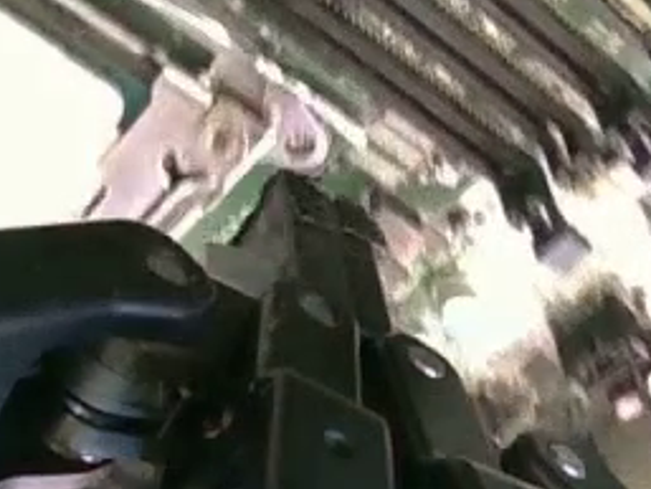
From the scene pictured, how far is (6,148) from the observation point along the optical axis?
6.31 inches

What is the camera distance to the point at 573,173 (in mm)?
164

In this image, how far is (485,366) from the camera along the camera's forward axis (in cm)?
20.7

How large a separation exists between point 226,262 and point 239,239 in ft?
0.105

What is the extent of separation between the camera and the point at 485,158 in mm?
172

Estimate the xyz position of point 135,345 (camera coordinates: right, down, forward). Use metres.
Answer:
(-0.020, 0.011, 0.104)

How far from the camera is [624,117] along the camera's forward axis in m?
0.161

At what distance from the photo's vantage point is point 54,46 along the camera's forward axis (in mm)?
150

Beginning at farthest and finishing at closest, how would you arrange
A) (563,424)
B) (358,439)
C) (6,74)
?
(563,424)
(6,74)
(358,439)

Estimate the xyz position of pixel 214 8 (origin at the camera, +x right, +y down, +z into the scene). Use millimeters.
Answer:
(-17, -36, 154)

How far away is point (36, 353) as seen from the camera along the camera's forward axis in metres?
0.094

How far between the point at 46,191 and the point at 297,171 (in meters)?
0.042

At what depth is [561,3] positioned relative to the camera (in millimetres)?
155

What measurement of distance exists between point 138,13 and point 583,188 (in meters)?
0.074

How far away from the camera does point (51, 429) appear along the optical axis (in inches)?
4.04

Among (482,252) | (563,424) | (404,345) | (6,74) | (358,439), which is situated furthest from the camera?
(563,424)

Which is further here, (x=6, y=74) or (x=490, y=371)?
(x=490, y=371)

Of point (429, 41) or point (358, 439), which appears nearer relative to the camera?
point (358, 439)

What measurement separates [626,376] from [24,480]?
0.134 meters

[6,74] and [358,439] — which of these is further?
[6,74]

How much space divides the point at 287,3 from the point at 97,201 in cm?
4.7

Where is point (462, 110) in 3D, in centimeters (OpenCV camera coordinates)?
(2.2, -2.2, 16.6)

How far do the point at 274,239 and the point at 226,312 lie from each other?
0.028 meters
